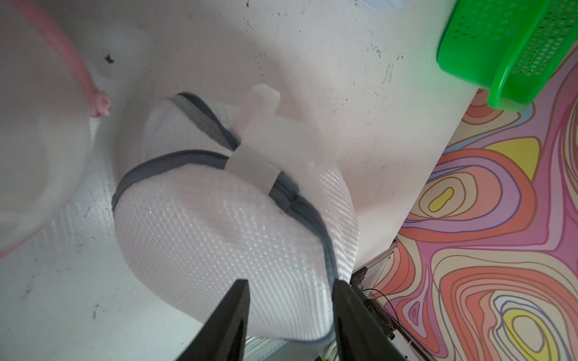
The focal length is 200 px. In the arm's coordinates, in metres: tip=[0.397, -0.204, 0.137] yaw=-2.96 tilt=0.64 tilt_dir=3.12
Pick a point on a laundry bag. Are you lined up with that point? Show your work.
Laundry bag: at (51, 98)
Where the gripper would land if it went straight down: (208, 173)
Offset right in the image ≈ -0.055 m
Offset up in the image ≈ 0.077 m
Image right, in the arm's axes = (cos(yaw), sin(yaw)) = (cos(-2.96), sin(-2.96)) = (-0.984, -0.181)
Image up, in the arm's axes = (-sin(yaw), cos(yaw)) = (0.181, -0.984)
Move = offset right * image right + offset up * image up = -0.055 * (-0.984, -0.181) + 0.077 * (0.181, -0.984) = (0.068, -0.066) m
Target = tip + move = (0.397, -0.204) + (0.068, -0.066) = (0.465, -0.270) m
Length of the move = sqrt(0.068^2 + (-0.066)^2) = 0.095 m
Lined up (within 0.02 m)? 0.095 >= 0.02, so no
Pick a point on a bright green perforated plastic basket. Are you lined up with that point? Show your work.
Bright green perforated plastic basket: at (506, 40)
Where the gripper would land if it went straight down: (208, 173)
Offset right in the image ≈ 0.332 m
Offset up in the image ≈ 0.088 m
Image right, in the arm's axes = (cos(yaw), sin(yaw)) = (cos(-2.96), sin(-2.96)) = (-0.984, -0.181)
Image up, in the arm's axes = (-sin(yaw), cos(yaw)) = (0.181, -0.984)
Move = offset right * image right + offset up * image up = 0.332 * (-0.984, -0.181) + 0.088 * (0.181, -0.984) = (-0.311, -0.147) m
Target = tip + move = (0.397, -0.204) + (-0.311, -0.147) = (0.086, -0.351) m
Length of the move = sqrt((-0.311)^2 + (-0.147)^2) = 0.344 m
Lined up (within 0.02 m)? 0.344 >= 0.02, so no
